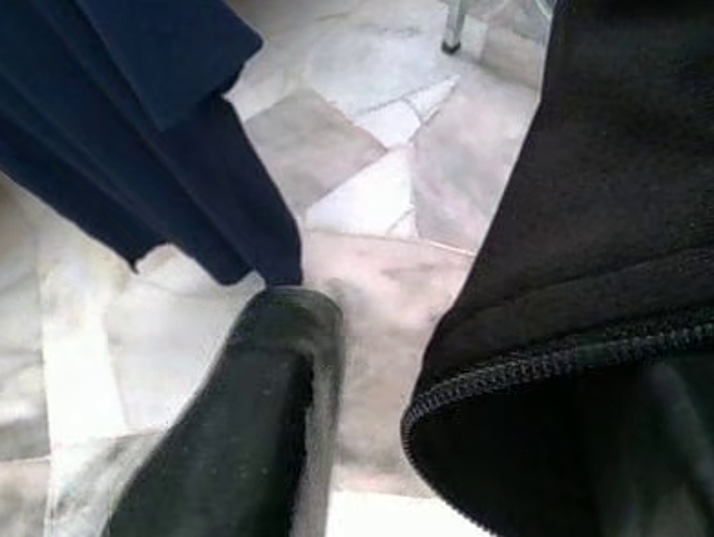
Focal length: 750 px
[request] What's the distance to the spot at pixel (x=609, y=95) from the camera position? Use a full sentence.
[reply] The camera's distance to the spot at pixel (x=609, y=95) comes out to 10.3 cm.
[request] How far is the spot at pixel (x=609, y=95) to the spot at pixel (x=52, y=0)? Use a full sentence.
[reply] The spot at pixel (x=609, y=95) and the spot at pixel (x=52, y=0) sit about 48.1 cm from each other.
[request] Distance from camera to the spot at pixel (x=63, y=340) minus distance to the spot at pixel (x=52, y=0): what is it? Use a full sentence.
[reply] Along the depth axis, the spot at pixel (x=63, y=340) lies beyond the spot at pixel (x=52, y=0) by 61.2 cm.
[request] Find the distance between the spot at pixel (x=388, y=336) and the camera. Use a full sentence.
[reply] In camera coordinates, the spot at pixel (x=388, y=336) has a depth of 90.2 cm.
[request] hey which is further back, the spot at pixel (x=243, y=207) or the spot at pixel (x=8, y=21)
Use a full sentence.
[reply] Between the spot at pixel (x=243, y=207) and the spot at pixel (x=8, y=21), the one lying at greater depth is the spot at pixel (x=243, y=207).
[request] Next, the distance between the spot at pixel (x=243, y=207) and the spot at pixel (x=63, y=340). Use a full sentence.
[reply] The real-world distance between the spot at pixel (x=243, y=207) and the spot at pixel (x=63, y=340) is approximately 52.7 cm.
[request] distance from camera to the spot at pixel (x=90, y=165)? Use a full sentence.
[reply] The spot at pixel (x=90, y=165) lies at roughly 66.6 cm from the camera.
